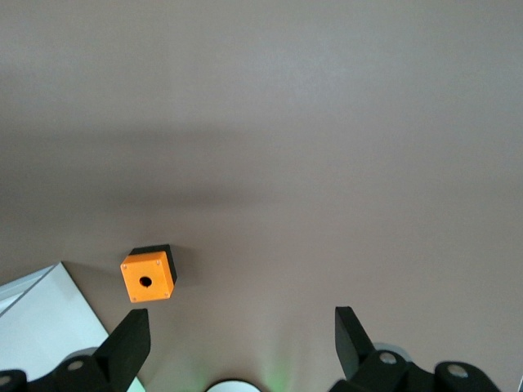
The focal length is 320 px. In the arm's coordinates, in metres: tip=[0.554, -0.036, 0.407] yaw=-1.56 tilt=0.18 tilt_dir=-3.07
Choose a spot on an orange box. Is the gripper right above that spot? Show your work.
Orange box: pixel (148, 269)
Going straight down, the gripper lands at: (252, 163)
Gap right in the picture ~ -0.181 m
Gap up in the picture ~ -0.168 m
Picture right, in the arm's axes = (cos(yaw), sin(yaw)) = (cos(-1.56), sin(-1.56)) = (0.011, -1.000)
Picture up, in the arm's axes = (-sin(yaw), cos(yaw)) = (1.000, 0.011)
Move = gap right * picture right + gap up * picture up = -0.181 * (0.011, -1.000) + (-0.168) * (1.000, 0.011) = (-0.170, 0.179) m
Goal = tip + move = (0.554, -0.036) + (-0.170, 0.179) = (0.384, 0.143) m
Length of the move = sqrt((-0.170)**2 + 0.179**2) = 0.247 m
Lined up (within 0.02 m)? 0.247 >= 0.02, so no
